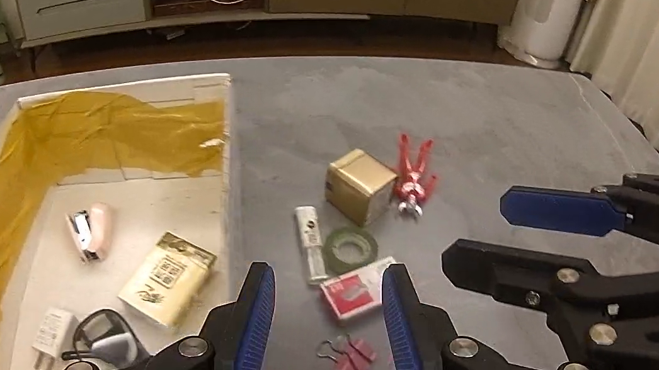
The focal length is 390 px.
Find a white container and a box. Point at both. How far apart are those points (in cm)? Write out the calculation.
White container: at (150, 202), depth ≈ 36.2 cm
Box: at (360, 182), depth ≈ 34.6 cm
Offset in the image plane ≈ 20.9 cm
Depth offset = 36.2 − 34.6 = 1.6 cm
Straight-line distance = √(offset in the image plane² + depth offset²) = √(20.9² + 1.6²) = 21.0 cm
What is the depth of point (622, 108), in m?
1.50
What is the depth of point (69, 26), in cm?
127.4
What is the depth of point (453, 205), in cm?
40.0
